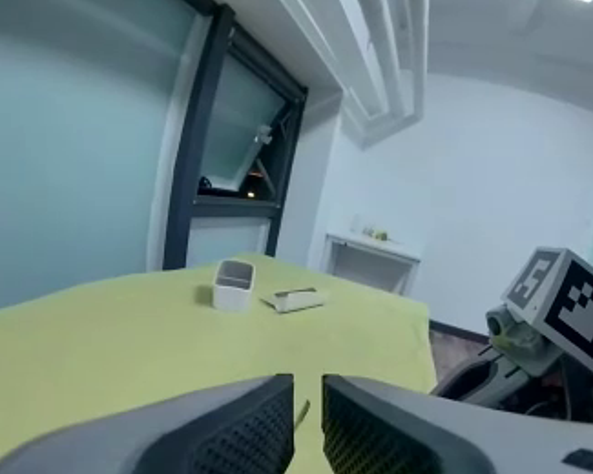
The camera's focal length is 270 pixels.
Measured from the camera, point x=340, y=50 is one hundred fifty-five centimetres away.
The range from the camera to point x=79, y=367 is thirty-three centimetres.
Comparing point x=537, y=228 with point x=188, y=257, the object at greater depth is point x=537, y=228.
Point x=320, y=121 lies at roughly one hundred eighty-six centimetres from the camera.
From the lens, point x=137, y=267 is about one hundred ten centimetres away.
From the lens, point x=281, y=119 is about one hundred ninety centimetres away.
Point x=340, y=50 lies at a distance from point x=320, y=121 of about fifty centimetres.
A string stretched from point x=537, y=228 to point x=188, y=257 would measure two hundred eighty-six centimetres.
